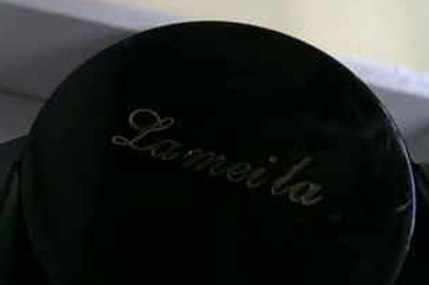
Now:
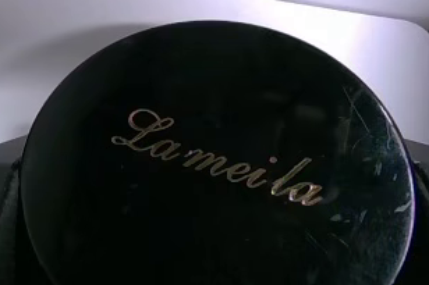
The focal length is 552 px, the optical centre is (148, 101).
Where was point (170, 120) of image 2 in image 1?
moved
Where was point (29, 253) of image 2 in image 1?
on the gripper
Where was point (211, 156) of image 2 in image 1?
moved
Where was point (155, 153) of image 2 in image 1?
moved
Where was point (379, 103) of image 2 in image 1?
on the gripper
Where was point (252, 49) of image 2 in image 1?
on the gripper
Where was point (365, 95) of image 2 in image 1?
on the gripper
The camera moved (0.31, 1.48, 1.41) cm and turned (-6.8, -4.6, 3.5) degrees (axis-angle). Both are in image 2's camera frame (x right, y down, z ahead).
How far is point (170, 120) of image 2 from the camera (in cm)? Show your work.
In image 1: it moved, so can't triangulate
Estimated depth ~ 7.3 cm
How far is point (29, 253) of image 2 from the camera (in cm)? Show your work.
In image 1: it moves with the camera, so can't triangulate
Estimated depth ~ 7.5 cm
